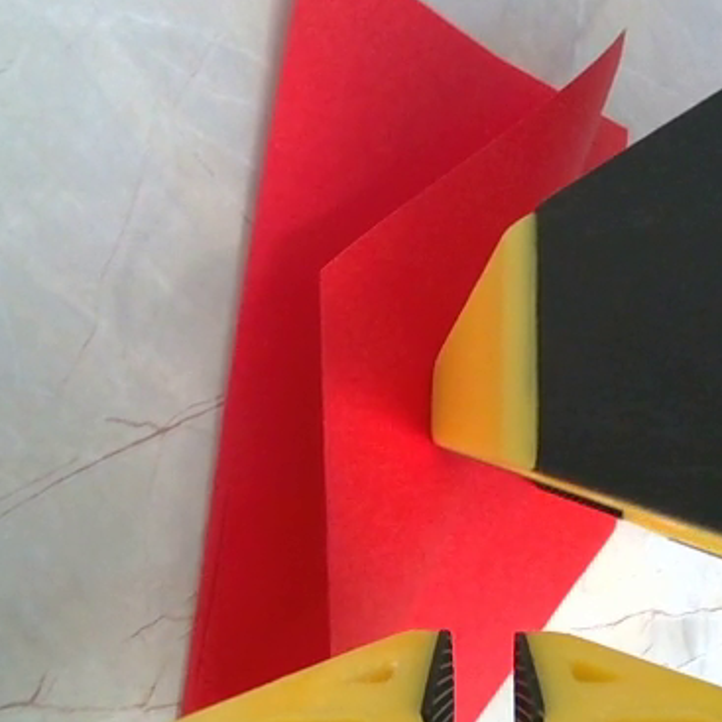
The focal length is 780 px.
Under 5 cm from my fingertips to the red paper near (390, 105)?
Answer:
no
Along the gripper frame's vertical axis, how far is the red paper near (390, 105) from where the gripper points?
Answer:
up 5.5 cm
